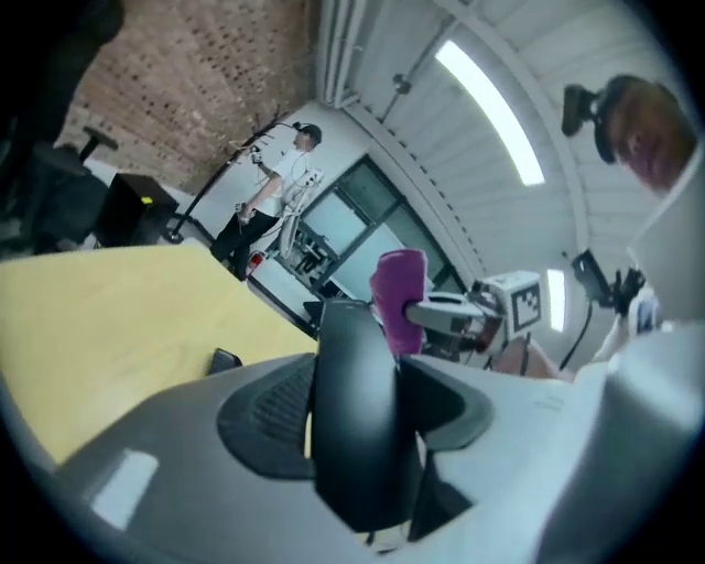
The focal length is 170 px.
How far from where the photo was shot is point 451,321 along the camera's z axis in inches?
6.78

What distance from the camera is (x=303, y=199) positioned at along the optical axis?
49.36 inches

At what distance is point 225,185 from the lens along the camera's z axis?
173.0cm

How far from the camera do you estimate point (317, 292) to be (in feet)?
8.390

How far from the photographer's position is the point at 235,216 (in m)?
1.175

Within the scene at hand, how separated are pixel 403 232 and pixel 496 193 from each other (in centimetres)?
153.2

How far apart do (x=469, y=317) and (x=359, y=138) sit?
2779mm

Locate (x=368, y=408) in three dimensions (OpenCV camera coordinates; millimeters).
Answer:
(6, 66, 70)

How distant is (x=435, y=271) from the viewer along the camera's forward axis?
3061 mm

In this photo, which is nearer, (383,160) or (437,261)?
(383,160)

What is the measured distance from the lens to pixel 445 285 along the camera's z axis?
10.193ft

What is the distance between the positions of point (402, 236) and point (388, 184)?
0.906m

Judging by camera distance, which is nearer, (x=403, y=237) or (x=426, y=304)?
(x=426, y=304)

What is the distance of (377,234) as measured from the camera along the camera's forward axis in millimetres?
2635

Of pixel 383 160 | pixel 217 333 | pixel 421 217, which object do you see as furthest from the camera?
pixel 421 217

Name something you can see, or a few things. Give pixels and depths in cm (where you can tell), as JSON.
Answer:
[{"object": "black phone handset", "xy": [354, 362]}, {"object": "yellow worktop", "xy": [111, 321]}, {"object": "person", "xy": [271, 194], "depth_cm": 112.8}, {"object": "purple cloth", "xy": [396, 290], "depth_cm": 21.1}]

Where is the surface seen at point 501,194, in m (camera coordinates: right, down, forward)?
(1.687, -0.940, 1.436)

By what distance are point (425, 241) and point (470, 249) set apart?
0.831 m
